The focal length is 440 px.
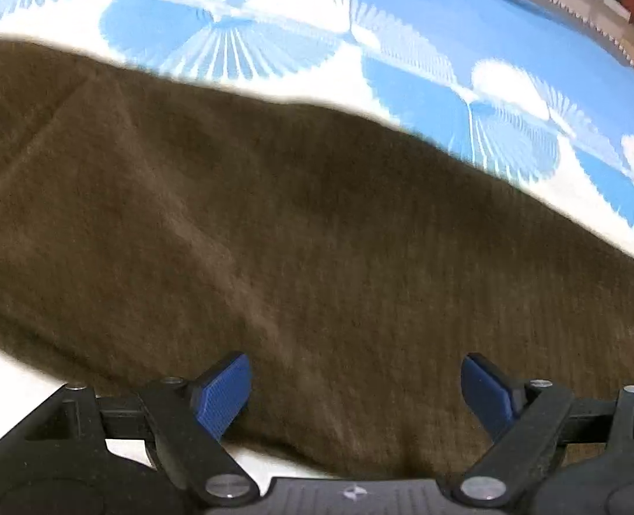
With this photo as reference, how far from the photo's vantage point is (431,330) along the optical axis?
0.831ft

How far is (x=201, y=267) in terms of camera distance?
0.232m

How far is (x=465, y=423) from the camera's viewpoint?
0.737 feet

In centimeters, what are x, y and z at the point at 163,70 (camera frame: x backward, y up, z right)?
(-34.3, 16.3, -13.9)

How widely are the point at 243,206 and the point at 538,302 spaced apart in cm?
21.7

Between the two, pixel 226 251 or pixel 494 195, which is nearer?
pixel 226 251

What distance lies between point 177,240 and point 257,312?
61 mm

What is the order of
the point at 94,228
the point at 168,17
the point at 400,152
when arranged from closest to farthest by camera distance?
the point at 94,228
the point at 400,152
the point at 168,17

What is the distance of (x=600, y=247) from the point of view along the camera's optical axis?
329mm

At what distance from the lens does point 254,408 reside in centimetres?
20.2

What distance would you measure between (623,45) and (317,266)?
5.212 feet

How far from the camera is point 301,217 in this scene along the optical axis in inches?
10.64

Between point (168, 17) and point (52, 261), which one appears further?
point (168, 17)

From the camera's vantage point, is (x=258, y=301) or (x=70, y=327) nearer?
(x=70, y=327)

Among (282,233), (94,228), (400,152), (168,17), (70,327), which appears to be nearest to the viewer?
(70,327)

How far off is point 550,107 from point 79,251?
621 mm

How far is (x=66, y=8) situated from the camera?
36.0 centimetres

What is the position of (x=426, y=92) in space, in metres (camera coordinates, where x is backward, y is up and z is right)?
(-0.447, 0.183, 0.119)

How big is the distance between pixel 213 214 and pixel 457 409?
182 mm

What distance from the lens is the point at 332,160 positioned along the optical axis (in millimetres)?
291

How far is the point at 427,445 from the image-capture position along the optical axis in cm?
21.3

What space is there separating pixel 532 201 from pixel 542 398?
0.260m

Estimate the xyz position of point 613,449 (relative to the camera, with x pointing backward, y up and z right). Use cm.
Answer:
(-5.9, -3.5, 5.2)
